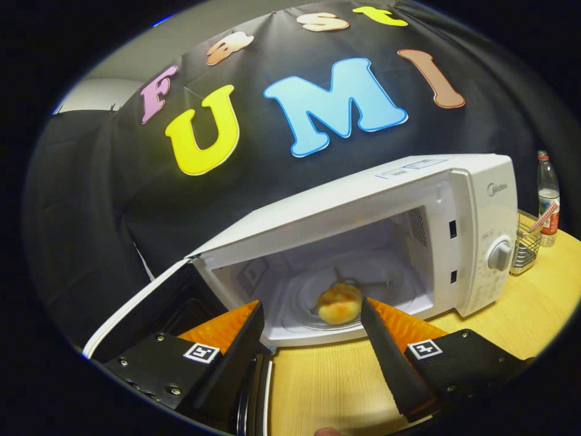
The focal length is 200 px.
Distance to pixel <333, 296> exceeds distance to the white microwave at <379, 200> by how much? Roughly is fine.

11 cm

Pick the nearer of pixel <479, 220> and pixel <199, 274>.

pixel <479, 220>

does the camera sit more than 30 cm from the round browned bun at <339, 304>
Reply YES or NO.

NO

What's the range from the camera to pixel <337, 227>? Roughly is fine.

15 cm

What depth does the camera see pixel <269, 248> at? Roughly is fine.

17 cm

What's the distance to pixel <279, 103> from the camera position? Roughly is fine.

49 cm

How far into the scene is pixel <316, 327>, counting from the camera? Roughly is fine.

24 cm

